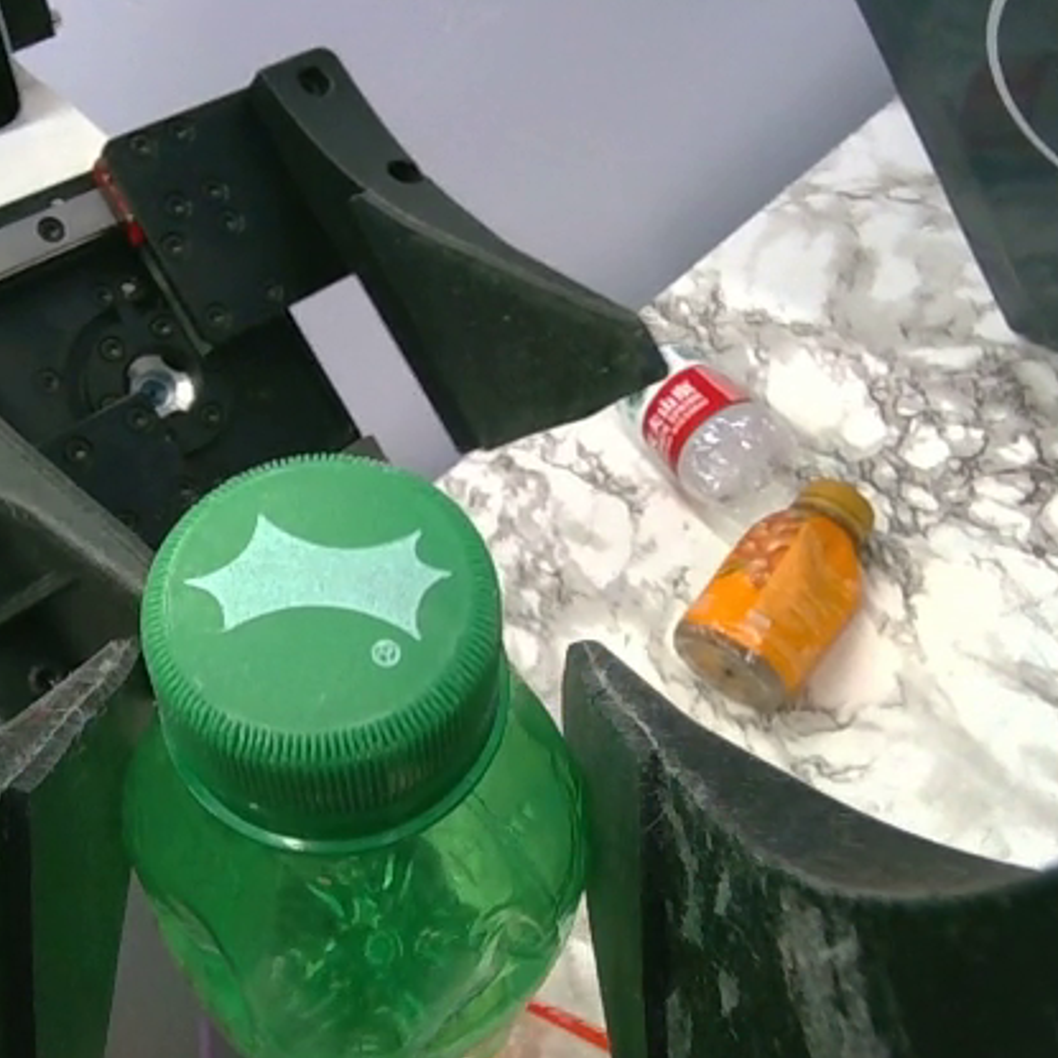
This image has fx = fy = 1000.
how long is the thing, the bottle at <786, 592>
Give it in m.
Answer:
I make the bottle at <786, 592> about 0.12 m.
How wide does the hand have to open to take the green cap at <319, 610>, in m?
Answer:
I'd say 0.04 m.
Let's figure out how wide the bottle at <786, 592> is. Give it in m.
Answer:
Just about 0.07 m.
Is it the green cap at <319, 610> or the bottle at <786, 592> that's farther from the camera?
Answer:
The bottle lies farther out.
